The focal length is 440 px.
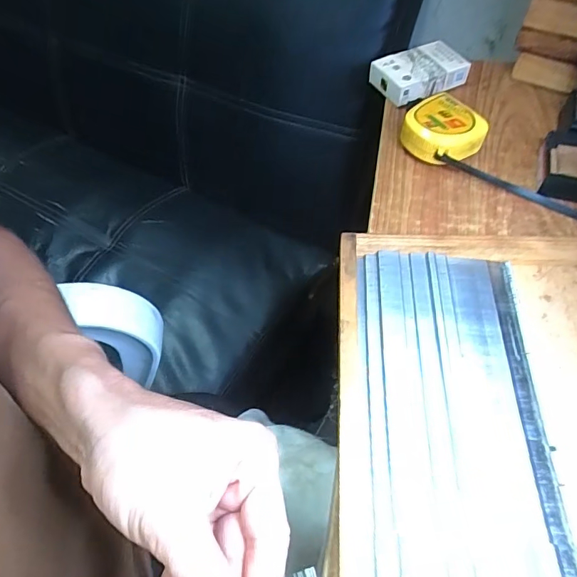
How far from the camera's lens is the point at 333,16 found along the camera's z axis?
0.657 m

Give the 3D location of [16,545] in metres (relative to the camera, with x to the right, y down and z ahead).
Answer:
(-0.148, 0.140, 0.238)

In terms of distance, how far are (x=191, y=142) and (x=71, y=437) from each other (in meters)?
0.805

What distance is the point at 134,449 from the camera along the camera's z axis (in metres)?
0.203

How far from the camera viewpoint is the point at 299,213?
2.710ft

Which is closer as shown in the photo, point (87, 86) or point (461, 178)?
point (461, 178)

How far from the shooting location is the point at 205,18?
747mm

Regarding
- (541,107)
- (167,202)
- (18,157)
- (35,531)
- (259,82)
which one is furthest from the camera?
(18,157)

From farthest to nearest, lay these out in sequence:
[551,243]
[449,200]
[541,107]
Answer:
[541,107] → [449,200] → [551,243]

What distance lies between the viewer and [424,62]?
467mm

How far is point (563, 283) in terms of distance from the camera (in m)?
0.336

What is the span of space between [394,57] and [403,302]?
0.303 metres

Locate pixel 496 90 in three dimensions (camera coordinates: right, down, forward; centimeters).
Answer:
(22.4, -21.3, 47.7)

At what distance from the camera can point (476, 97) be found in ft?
1.538

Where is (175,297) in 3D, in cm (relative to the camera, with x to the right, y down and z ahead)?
(-19.7, 1.5, 76.4)

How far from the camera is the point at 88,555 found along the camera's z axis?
0.961ft

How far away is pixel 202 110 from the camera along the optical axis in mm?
842

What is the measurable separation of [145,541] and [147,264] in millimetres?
666

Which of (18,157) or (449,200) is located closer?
(449,200)

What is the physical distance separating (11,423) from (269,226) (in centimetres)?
62.1

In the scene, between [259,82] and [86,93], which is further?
[86,93]

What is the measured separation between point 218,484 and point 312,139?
2.131 ft

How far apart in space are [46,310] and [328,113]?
21.89 inches
